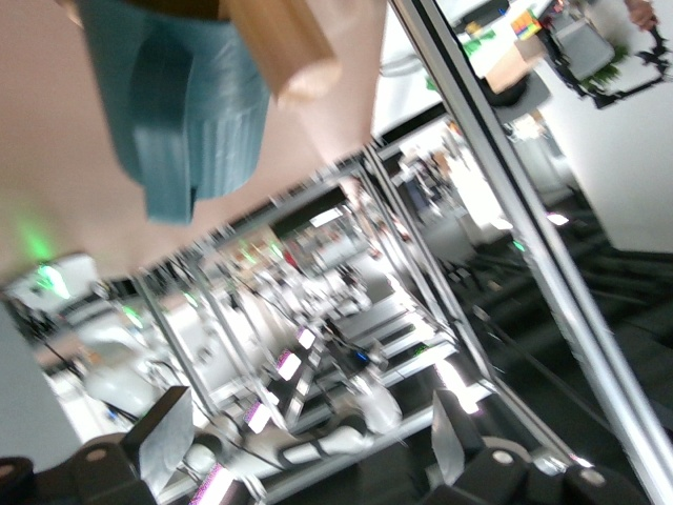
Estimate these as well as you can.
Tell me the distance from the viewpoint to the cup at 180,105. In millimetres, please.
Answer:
144 millimetres
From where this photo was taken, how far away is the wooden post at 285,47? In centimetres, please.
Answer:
11.9 centimetres
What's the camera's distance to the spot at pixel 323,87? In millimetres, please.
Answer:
130 millimetres
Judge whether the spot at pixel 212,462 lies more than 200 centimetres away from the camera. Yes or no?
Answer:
no
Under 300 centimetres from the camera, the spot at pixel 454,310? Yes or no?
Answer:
yes
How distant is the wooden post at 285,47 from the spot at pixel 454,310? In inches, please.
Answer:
69.0 inches
